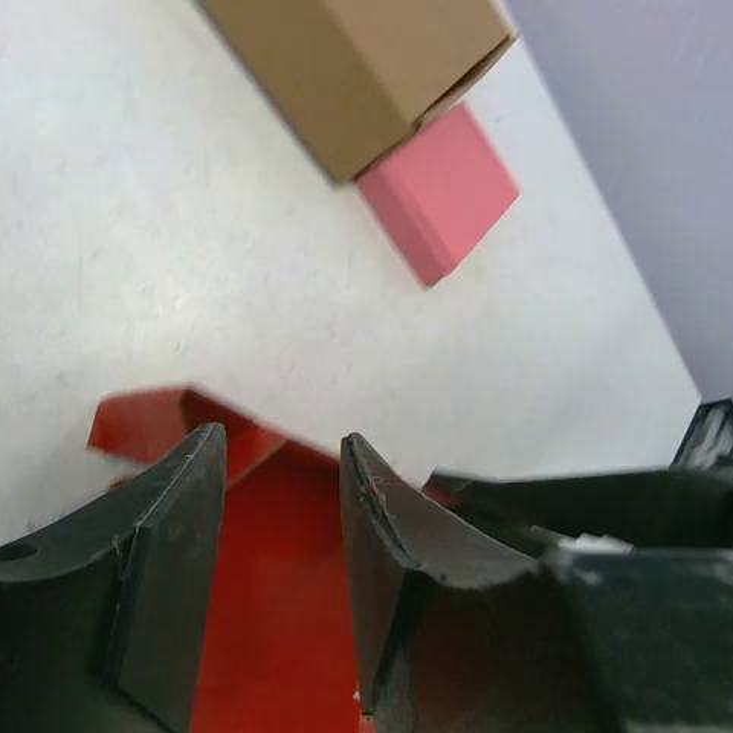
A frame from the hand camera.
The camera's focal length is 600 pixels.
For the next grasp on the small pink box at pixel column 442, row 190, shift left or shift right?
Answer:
Hmm, right.
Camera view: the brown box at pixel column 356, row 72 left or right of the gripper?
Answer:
It's right for the brown box at pixel column 356, row 72.
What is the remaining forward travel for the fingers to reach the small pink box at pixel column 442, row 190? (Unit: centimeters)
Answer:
Something like 25.4 centimeters.
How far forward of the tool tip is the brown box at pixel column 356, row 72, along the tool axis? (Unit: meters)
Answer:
Close to 0.241 meters.
